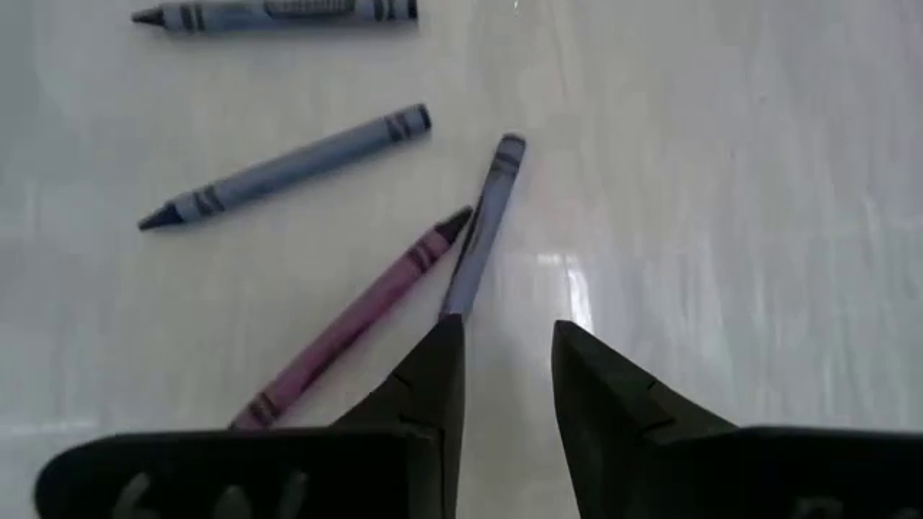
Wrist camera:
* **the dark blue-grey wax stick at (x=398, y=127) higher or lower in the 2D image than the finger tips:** higher
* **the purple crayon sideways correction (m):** 0.035 left
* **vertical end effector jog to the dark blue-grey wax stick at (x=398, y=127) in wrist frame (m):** 0.043 up
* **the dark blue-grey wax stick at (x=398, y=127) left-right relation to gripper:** left
